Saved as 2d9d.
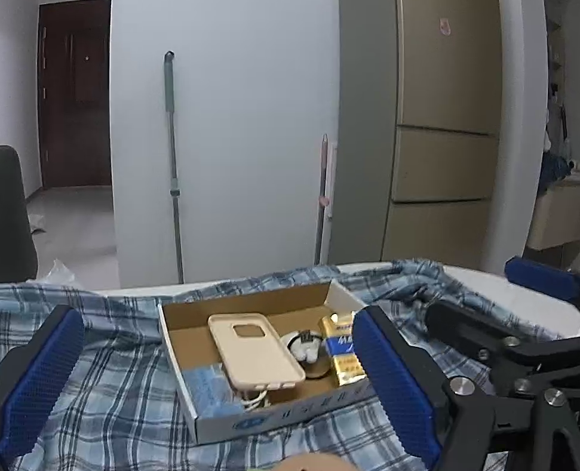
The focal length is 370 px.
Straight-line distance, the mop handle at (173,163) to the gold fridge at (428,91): 0.98 m.
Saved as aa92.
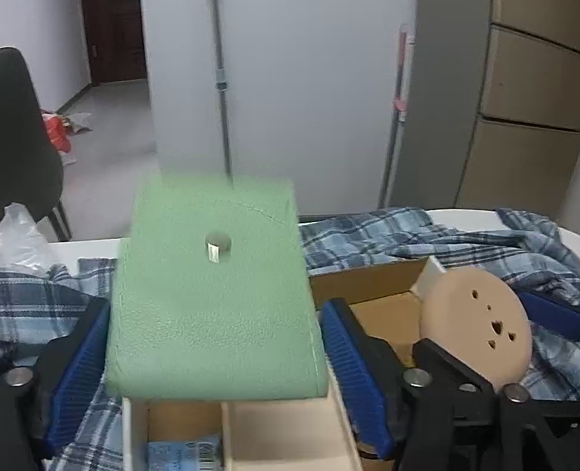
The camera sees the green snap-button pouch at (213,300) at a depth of 0.12 m.
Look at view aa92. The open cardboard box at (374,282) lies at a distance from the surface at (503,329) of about 0.13 m.
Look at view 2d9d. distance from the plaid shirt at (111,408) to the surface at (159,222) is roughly 1.23 m
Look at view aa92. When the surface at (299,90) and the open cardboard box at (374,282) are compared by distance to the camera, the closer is the open cardboard box at (374,282).
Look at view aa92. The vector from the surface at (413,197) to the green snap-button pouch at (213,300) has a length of 1.33 m.
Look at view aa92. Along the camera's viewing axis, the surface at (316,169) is 1.42 m out.
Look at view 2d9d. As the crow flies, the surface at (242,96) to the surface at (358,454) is 1.36 m.
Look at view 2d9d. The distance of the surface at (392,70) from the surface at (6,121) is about 3.19 m.
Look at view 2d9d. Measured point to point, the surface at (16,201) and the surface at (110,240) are 1.78 m apart.
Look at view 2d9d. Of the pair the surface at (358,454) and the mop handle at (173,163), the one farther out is the mop handle at (173,163).
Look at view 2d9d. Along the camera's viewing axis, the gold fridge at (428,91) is 1.08 m out.
